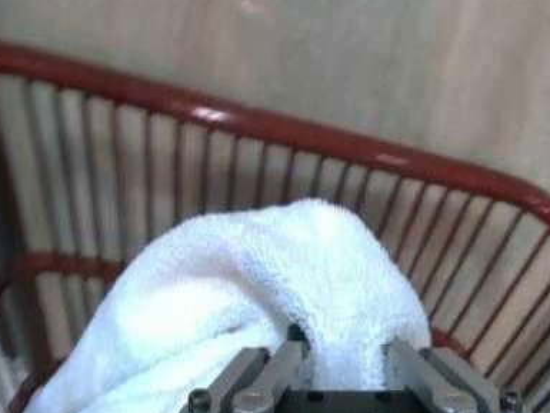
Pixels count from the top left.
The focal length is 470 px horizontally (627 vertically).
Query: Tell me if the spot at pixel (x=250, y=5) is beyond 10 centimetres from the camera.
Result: Yes.
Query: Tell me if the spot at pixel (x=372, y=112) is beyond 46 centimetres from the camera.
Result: No.
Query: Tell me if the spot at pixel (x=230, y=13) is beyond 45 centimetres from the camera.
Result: No.
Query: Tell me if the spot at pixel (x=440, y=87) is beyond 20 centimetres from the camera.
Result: Yes.
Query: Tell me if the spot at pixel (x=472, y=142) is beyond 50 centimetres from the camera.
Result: No.
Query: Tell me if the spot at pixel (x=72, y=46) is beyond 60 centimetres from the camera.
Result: No.
